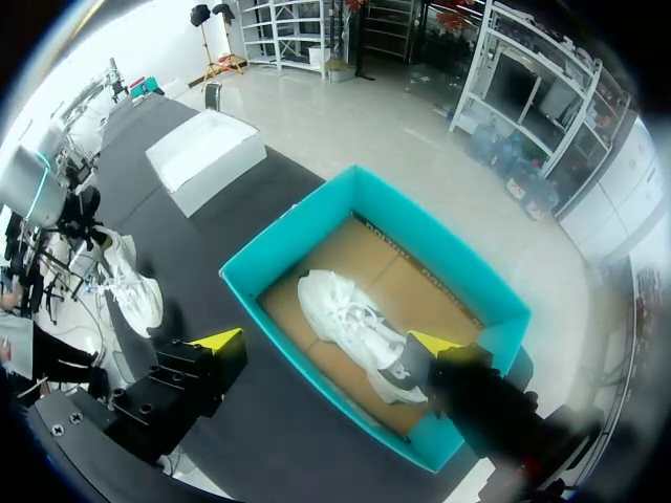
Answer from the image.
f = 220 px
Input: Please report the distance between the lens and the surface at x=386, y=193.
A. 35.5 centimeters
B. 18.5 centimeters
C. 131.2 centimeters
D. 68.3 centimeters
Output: A
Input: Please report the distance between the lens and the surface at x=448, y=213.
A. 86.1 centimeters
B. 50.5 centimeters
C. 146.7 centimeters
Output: C
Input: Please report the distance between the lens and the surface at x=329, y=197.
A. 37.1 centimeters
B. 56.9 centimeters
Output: A
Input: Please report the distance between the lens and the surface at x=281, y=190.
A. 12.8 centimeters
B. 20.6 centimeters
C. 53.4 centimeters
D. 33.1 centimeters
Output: C
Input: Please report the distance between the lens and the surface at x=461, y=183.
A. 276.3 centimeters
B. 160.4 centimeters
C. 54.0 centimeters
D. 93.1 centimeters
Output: B
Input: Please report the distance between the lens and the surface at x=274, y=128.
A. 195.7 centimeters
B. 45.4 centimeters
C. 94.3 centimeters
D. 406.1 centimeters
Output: A
